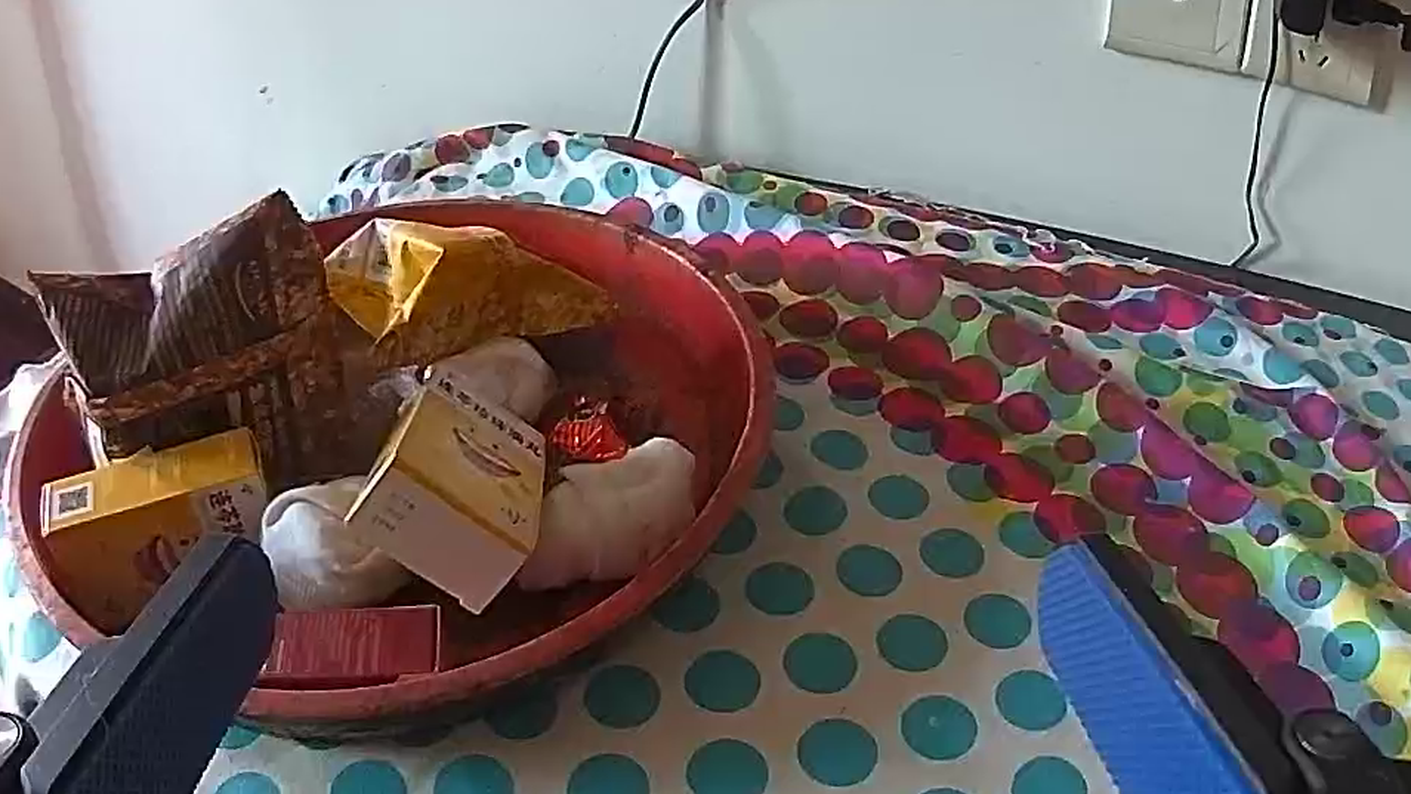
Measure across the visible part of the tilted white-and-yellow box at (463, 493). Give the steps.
Physical size ≈ 5.2 cm
Opposite edges: (386, 442), (534, 541)
Size in the image = √((534 − 386)² + (541 − 442)²) = 178 px
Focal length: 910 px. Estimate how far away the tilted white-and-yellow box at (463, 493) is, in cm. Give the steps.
Distance = focal length × physical size / size in the image = 910 × 5.2 / 178 = 26.6 cm
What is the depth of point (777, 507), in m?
0.337
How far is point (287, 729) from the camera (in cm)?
24.1
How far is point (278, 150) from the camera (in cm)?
87.0
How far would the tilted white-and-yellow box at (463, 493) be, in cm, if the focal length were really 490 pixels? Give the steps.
Distance = focal length × physical size / size in the image = 490 × 5.2 / 178 = 14.3 cm
